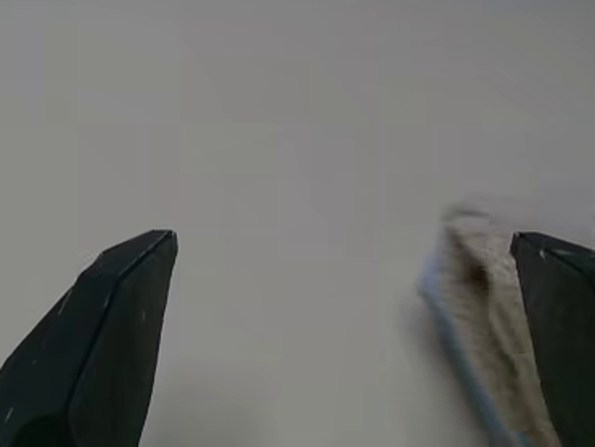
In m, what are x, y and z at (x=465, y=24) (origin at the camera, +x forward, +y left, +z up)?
(0.526, -0.140, 0.166)

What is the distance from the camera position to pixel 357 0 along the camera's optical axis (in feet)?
1.705

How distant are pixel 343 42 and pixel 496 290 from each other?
30.2cm

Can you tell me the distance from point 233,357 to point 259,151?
125 millimetres

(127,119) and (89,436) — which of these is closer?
(89,436)

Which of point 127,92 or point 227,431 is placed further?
point 127,92

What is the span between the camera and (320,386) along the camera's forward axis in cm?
19.2

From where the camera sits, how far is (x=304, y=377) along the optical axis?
194mm

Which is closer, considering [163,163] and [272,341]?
[272,341]

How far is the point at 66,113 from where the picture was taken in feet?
0.931

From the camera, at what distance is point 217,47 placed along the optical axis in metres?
0.383

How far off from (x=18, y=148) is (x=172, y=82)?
102 mm

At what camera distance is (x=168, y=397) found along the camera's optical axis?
0.177 metres

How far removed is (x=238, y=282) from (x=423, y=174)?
0.130 meters

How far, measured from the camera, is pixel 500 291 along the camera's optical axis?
0.166m

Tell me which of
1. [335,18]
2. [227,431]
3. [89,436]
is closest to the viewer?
[89,436]

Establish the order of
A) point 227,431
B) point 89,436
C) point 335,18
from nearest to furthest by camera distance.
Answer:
1. point 89,436
2. point 227,431
3. point 335,18

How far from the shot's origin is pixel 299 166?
0.959 ft

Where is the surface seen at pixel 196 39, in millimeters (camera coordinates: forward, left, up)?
(385, 62, 114)

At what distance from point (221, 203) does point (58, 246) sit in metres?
0.067

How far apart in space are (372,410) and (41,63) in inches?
9.58

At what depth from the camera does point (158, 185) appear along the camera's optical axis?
0.254 m

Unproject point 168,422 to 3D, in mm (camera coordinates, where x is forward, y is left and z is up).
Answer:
(171, 35, -54)
